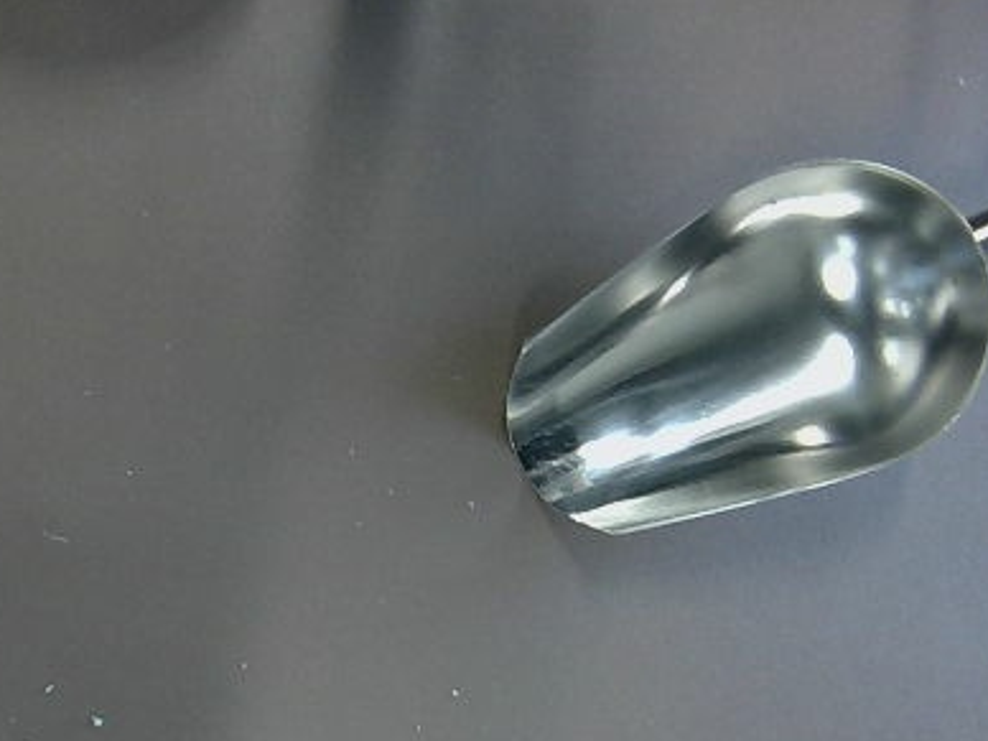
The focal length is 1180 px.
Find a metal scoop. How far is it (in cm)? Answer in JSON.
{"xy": [800, 337], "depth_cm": 37.7}
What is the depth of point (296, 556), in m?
0.40
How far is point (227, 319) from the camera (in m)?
0.40
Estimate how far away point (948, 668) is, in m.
0.39
